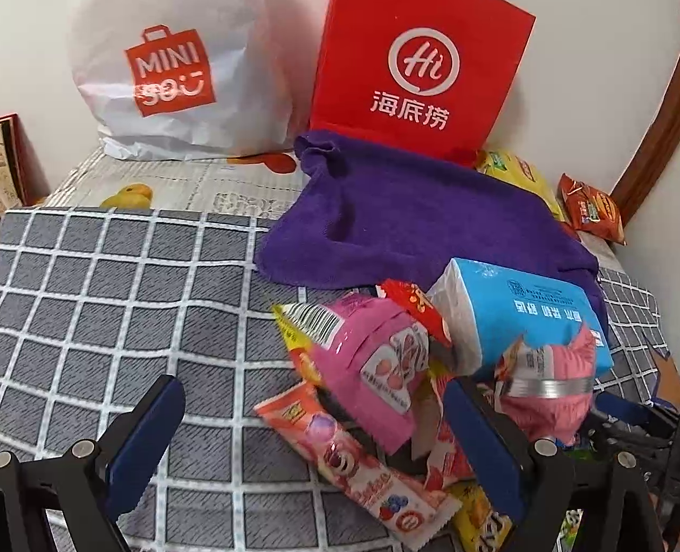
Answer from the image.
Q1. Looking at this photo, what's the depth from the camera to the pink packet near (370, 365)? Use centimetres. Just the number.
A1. 14.5

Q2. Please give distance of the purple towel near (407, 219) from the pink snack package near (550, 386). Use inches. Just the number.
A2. 9.3

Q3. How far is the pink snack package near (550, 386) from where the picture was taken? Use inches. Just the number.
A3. 5.4

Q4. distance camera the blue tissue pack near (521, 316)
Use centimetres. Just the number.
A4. 20.0

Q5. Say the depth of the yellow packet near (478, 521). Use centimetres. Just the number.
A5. 13.0

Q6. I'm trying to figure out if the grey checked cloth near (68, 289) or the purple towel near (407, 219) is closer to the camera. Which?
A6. grey checked cloth

